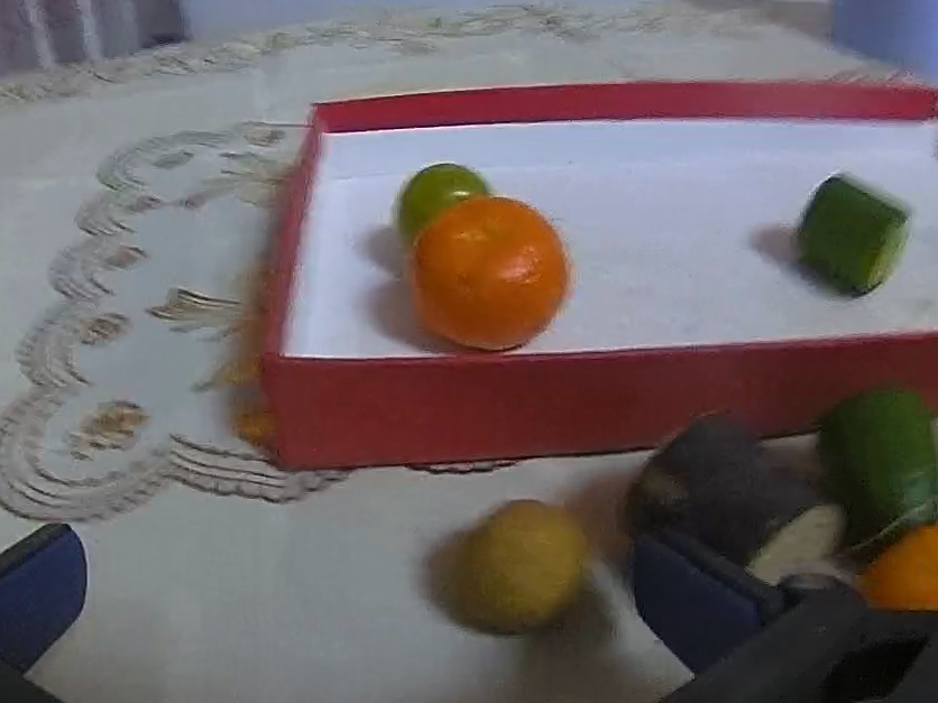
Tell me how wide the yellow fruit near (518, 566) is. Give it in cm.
about 2.4 cm
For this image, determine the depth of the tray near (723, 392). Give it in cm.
about 18.6 cm
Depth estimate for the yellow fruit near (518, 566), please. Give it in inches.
about 5.9 in
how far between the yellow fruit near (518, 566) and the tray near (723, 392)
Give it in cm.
about 7.3 cm
